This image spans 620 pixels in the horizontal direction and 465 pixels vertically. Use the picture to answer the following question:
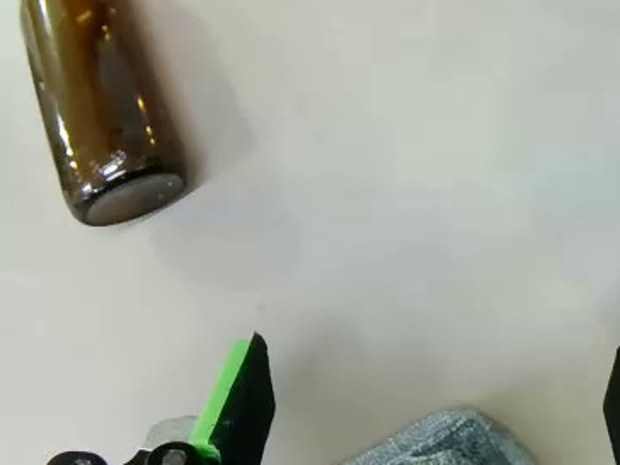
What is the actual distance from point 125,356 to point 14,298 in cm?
7.7

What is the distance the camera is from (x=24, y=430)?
0.30 m

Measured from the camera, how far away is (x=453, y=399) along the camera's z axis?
0.786ft

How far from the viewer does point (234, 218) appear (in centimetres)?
26.9

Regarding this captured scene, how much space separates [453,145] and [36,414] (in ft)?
0.82

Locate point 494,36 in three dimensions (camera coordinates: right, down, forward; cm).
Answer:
(7.6, -8.2, 24.0)

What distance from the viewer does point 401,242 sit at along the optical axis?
248 millimetres

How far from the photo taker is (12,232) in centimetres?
30.6

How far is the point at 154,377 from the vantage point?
278mm

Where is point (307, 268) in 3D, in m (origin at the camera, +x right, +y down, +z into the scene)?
(-0.001, 0.015, 0.259)

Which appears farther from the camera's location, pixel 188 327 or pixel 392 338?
pixel 188 327

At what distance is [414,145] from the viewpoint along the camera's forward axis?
9.76 inches

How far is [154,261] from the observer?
280mm

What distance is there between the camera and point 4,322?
12.07 inches

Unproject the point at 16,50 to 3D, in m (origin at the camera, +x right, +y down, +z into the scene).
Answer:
(-0.168, -0.099, 0.313)

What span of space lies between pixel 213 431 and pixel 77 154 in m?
0.16

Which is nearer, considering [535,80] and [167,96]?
[535,80]

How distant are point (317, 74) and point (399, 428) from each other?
154mm

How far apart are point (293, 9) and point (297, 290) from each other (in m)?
0.12

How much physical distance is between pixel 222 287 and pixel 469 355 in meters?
0.11

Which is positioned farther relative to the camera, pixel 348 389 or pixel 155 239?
pixel 155 239
